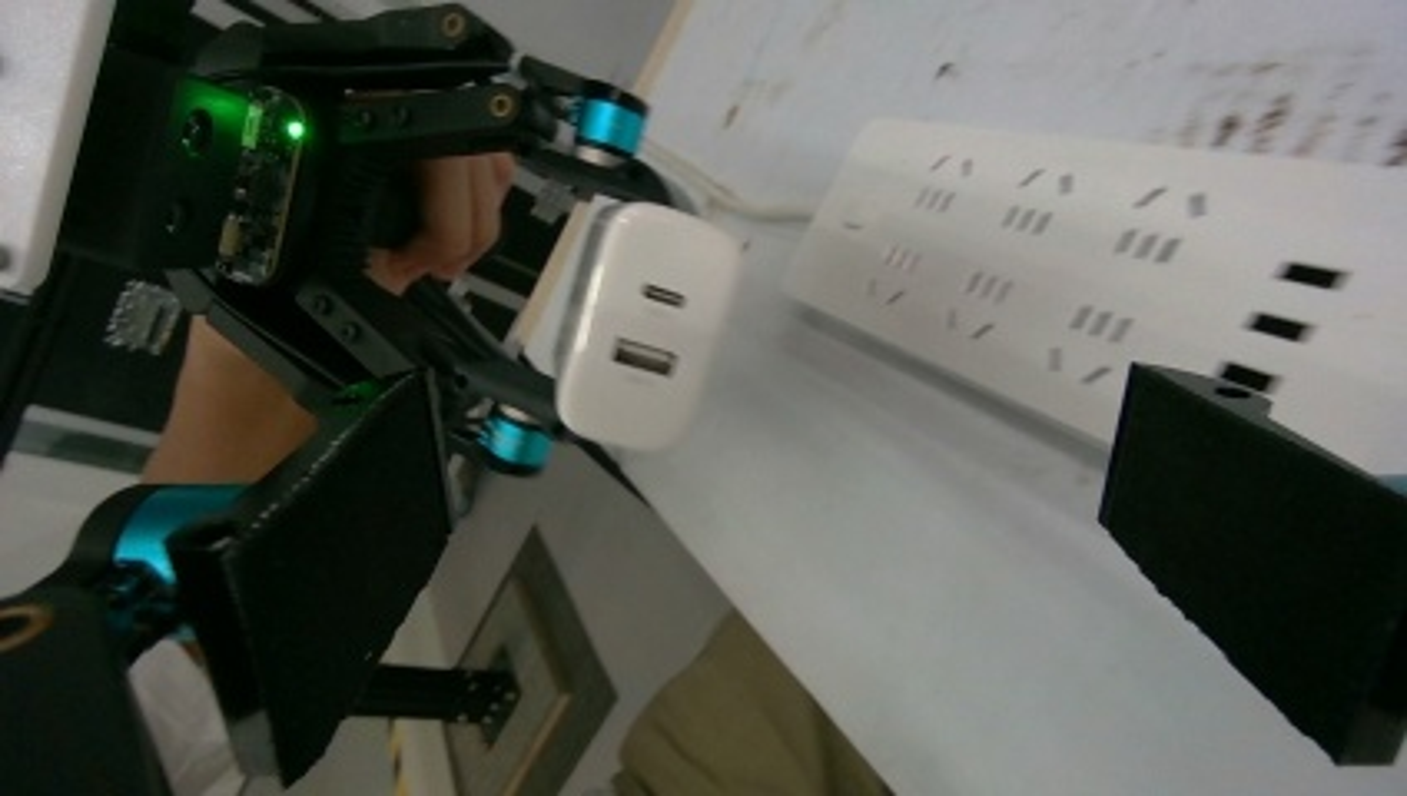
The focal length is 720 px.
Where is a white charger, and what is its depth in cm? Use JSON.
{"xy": [658, 273], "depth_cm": 13.6}
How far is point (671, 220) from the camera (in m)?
0.134
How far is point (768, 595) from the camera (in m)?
0.310
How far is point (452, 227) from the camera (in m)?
0.228
